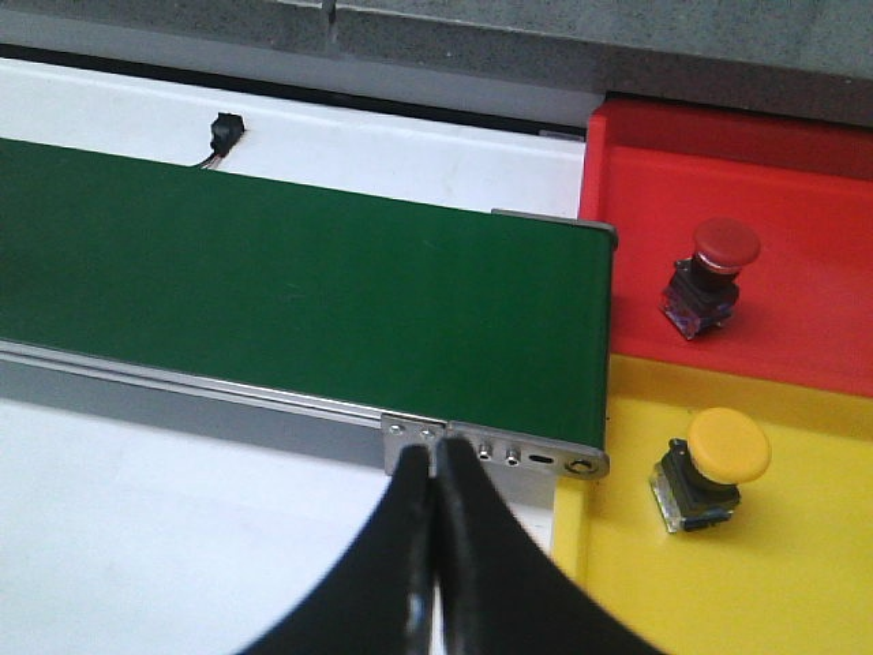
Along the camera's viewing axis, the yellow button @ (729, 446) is 31.7cm out.
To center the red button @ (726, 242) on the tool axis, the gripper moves 16.7cm right and 3.0cm down.
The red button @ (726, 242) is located 33.4cm from the end effector's fingertips.
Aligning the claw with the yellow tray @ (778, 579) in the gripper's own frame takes 17.5cm right and 18.3cm down.
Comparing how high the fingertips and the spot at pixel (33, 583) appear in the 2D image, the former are higher.
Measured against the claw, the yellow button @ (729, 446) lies right.
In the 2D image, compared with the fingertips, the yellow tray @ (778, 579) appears lower.
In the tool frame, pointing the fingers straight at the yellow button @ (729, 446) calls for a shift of 13.5cm right and 9.9cm down.
